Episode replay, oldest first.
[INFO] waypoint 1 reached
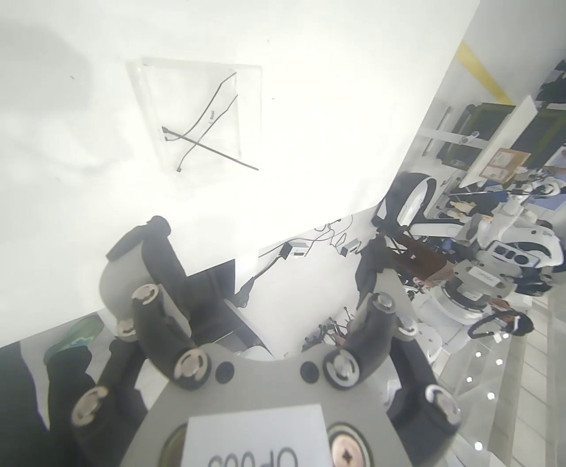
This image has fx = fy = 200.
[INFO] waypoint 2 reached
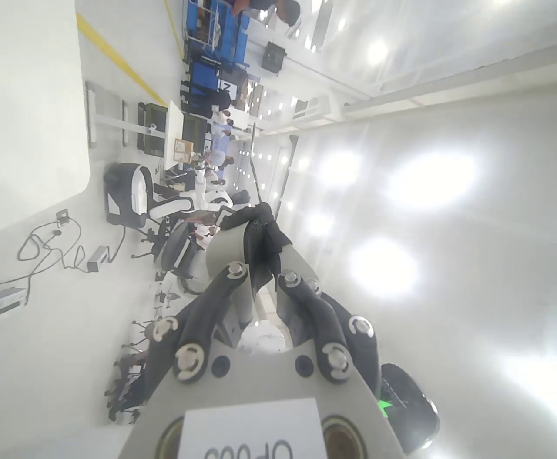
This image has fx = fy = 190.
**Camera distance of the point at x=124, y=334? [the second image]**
3.086 m.

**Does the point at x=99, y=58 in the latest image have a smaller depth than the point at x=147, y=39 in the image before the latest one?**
No.

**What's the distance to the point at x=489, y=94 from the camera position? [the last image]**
3.256 m.

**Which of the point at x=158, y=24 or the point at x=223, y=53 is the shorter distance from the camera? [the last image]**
The point at x=158, y=24.

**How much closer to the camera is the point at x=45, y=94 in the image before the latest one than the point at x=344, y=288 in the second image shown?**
4.645 m.

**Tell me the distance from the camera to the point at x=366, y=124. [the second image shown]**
4.790 m.

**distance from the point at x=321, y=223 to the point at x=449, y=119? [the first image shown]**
2.782 m.

